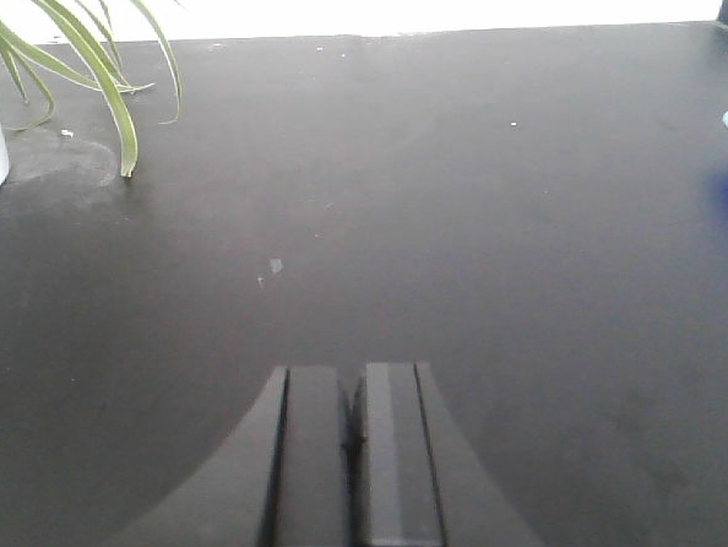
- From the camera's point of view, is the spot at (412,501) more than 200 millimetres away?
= No
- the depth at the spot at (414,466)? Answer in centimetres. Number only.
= 8.9
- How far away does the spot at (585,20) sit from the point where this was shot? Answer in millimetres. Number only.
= 761
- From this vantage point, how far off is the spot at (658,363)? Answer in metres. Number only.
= 0.305
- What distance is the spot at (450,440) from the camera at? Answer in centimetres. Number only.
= 9.5
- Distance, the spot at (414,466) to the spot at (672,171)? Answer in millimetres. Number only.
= 443
